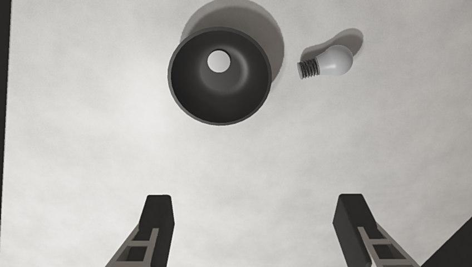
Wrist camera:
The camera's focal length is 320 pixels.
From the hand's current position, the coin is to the left.
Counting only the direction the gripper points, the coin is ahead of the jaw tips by 19 cm.
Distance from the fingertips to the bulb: 19 cm.
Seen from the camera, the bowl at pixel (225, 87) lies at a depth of 31 cm.
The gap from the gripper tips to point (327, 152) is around 24 cm.
